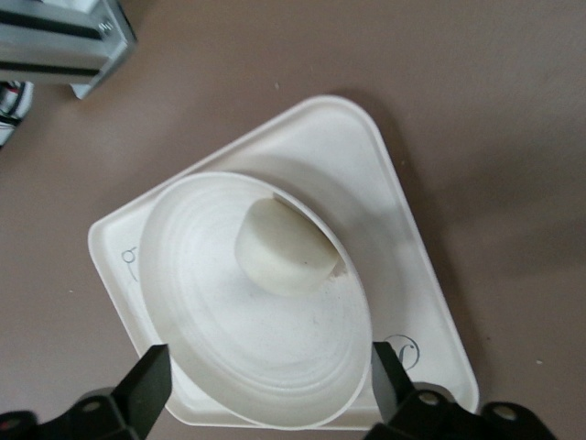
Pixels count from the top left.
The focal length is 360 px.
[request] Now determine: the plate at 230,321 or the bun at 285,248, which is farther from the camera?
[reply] The plate
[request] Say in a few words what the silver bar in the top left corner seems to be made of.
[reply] Metal, probably aluminium
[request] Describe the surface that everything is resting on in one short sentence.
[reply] It is a plain, smooth brown surface with a few tiny specks on it.
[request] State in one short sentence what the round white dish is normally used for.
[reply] It is normally used for holding or serving food.
